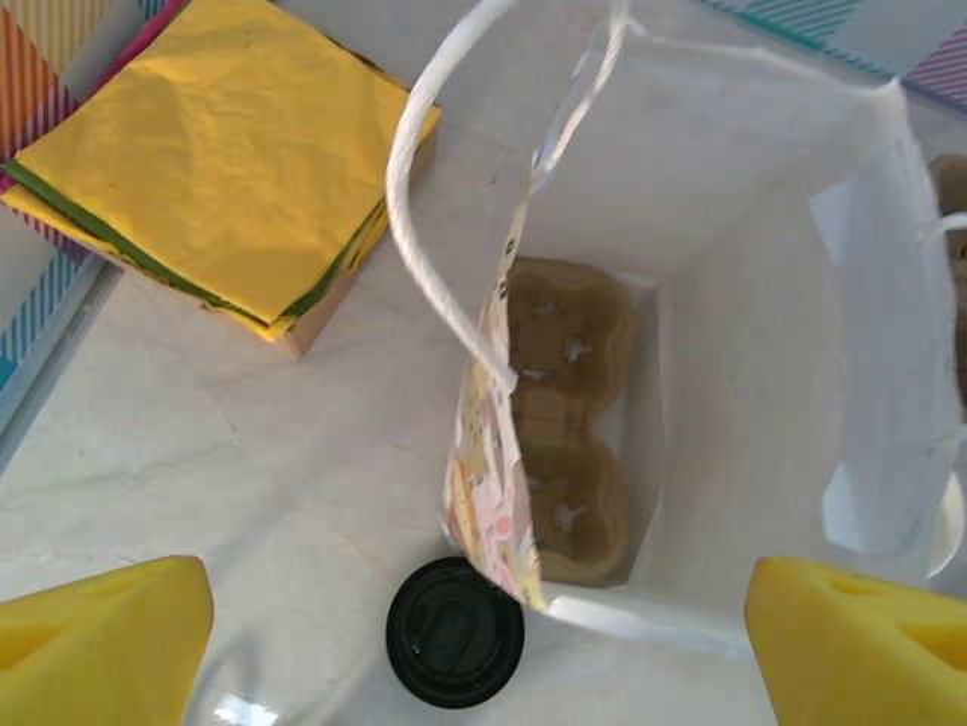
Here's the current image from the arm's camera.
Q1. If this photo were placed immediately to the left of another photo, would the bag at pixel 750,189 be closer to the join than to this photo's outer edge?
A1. yes

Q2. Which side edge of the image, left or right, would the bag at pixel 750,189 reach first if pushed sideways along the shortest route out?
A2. right

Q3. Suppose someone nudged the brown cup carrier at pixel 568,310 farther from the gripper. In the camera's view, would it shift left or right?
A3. right

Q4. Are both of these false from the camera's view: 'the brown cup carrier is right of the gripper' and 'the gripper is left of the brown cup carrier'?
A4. no

